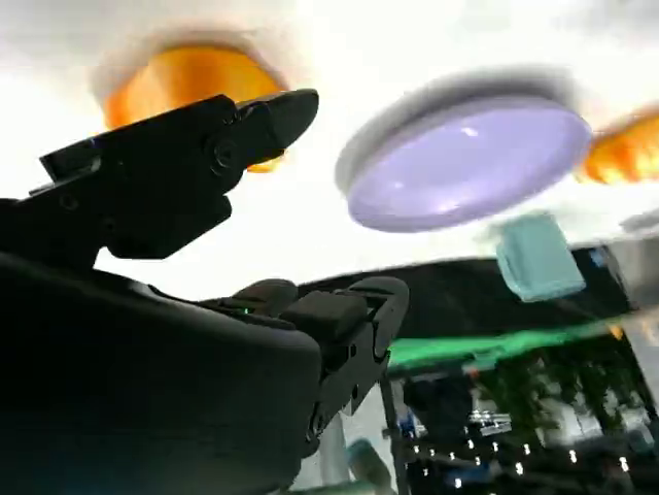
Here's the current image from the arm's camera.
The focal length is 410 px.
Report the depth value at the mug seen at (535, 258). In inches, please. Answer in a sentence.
Along the camera's viewing axis, the mug seen at (535, 258) is 20.2 inches out.
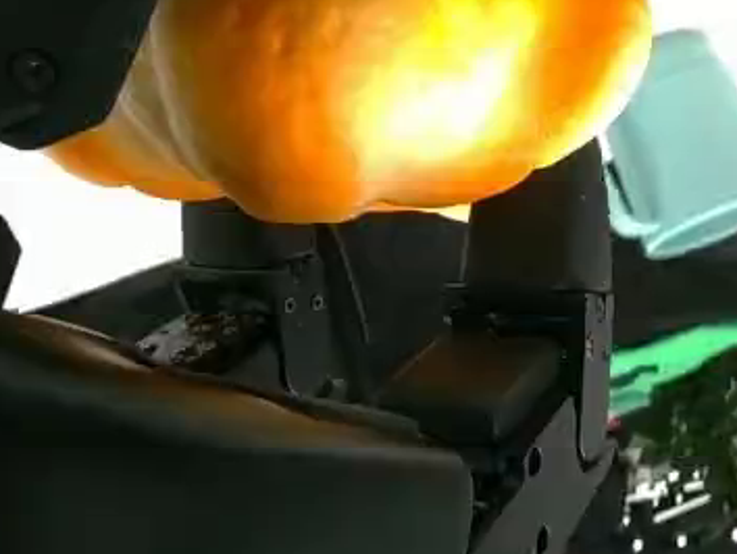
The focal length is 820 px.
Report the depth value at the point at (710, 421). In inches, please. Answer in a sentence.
Along the camera's viewing axis, the point at (710, 421) is 141.9 inches out.
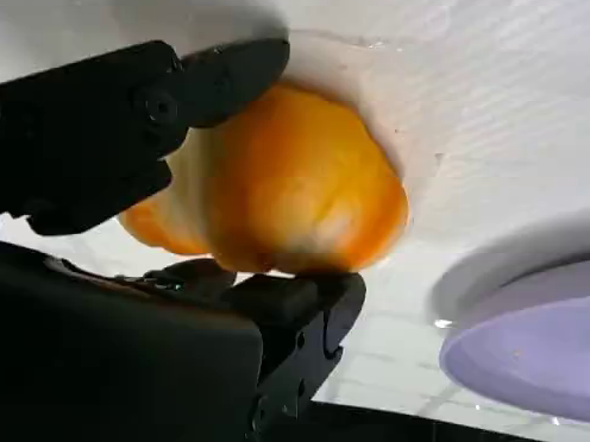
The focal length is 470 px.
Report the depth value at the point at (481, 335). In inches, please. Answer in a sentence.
Along the camera's viewing axis, the point at (481, 335) is 9.5 inches out.
